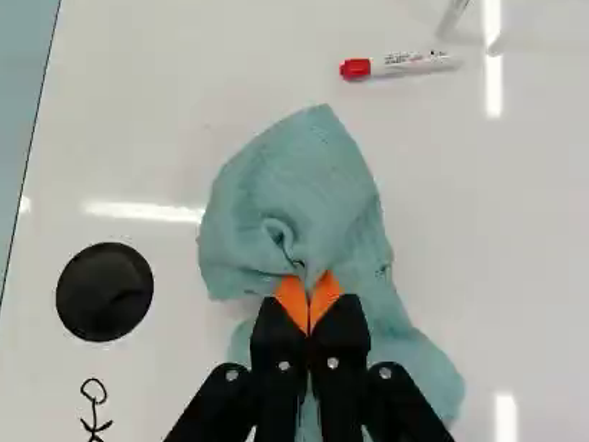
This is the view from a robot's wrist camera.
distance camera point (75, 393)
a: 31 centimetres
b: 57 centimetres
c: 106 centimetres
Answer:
a: 31 centimetres
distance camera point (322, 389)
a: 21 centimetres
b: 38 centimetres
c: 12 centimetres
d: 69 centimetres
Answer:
c: 12 centimetres
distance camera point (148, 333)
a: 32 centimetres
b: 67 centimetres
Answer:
a: 32 centimetres
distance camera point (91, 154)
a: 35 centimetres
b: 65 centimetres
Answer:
a: 35 centimetres
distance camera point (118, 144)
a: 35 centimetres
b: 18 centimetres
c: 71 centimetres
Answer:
a: 35 centimetres
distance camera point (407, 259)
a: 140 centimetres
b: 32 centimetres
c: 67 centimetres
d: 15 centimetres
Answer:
b: 32 centimetres
